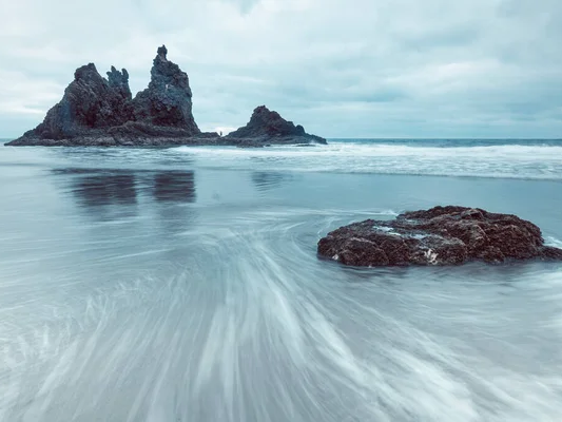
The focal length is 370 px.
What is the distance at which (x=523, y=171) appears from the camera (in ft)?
55.7

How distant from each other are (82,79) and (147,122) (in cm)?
1397

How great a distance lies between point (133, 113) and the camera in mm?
67635

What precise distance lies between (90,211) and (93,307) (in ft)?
17.8

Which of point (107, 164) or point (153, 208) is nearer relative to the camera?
point (153, 208)

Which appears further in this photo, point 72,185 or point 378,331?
point 72,185

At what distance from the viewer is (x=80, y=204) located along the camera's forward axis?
9.10 metres

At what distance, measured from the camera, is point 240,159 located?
27075 mm

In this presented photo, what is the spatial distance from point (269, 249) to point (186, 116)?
225 ft

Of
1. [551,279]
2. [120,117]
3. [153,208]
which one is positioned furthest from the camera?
[120,117]

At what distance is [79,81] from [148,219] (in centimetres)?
6933

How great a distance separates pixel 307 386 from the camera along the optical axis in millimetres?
2416

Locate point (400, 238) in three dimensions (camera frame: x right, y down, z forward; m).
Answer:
(1.53, 0.36, 4.81)

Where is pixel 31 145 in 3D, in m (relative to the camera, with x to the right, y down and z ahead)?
(-40.30, -10.63, 59.29)

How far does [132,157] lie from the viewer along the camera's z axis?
2818 cm

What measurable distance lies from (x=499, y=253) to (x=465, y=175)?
12.6 m

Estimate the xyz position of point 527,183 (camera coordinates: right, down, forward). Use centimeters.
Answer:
(876, -99, 1339)

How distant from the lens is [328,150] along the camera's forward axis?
42326 millimetres

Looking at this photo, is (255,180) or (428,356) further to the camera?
(255,180)

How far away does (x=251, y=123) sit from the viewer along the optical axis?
7278 centimetres

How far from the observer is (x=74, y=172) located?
1746 cm

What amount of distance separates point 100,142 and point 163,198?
49625mm

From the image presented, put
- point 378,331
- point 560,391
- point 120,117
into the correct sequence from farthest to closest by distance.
point 120,117 > point 378,331 > point 560,391
